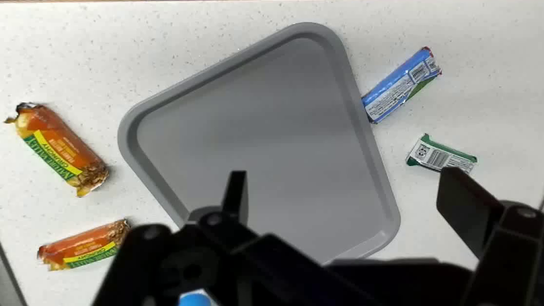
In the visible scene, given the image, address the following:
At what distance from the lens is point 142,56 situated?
408mm

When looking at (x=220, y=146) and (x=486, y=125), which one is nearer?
(x=220, y=146)

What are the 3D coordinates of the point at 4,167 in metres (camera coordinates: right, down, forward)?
(-0.321, 0.017, 0.431)

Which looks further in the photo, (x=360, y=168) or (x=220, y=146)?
(x=360, y=168)

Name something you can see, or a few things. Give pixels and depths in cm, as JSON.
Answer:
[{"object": "green-wrapped bar", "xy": [441, 156], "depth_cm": 55.1}, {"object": "blue-wrapped bar", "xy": [401, 86], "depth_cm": 48.0}, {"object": "tray", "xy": [263, 132], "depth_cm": 48.3}]

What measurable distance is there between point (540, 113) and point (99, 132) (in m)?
0.672

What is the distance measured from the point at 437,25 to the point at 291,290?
1.614 ft

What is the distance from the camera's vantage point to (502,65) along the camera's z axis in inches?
20.57

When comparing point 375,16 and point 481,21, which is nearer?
point 375,16

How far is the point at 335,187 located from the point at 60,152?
373 millimetres

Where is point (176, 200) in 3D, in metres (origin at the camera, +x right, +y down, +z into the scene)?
(-0.133, 0.066, 0.497)

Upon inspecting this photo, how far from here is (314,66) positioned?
456 mm

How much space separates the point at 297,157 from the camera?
513mm

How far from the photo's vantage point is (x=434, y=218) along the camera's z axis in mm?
636

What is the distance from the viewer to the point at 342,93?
481mm

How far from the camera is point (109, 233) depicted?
0.480 metres

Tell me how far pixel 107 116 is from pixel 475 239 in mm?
412

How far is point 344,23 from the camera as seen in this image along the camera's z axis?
44.2 centimetres
